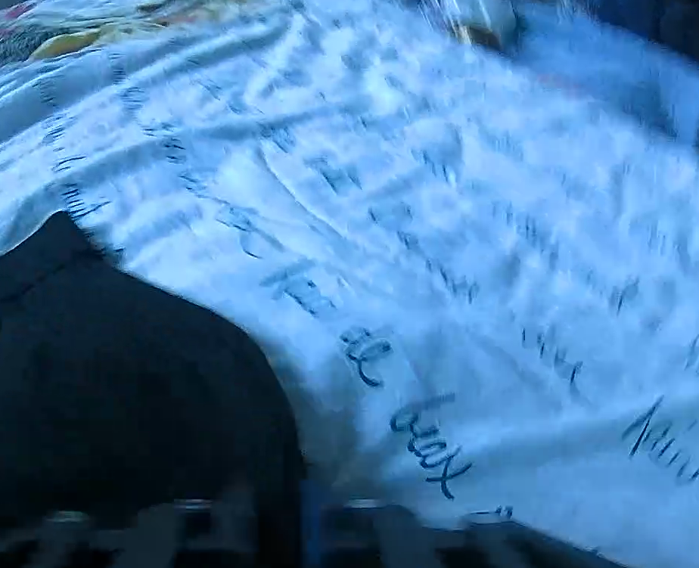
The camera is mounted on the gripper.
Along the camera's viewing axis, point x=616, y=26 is 137 centimetres out.
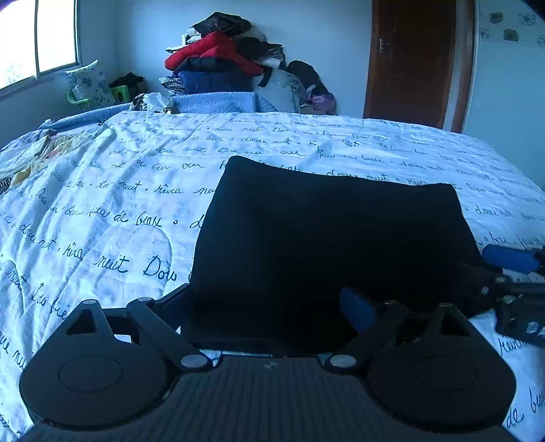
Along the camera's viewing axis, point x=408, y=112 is 199 centimetres out.
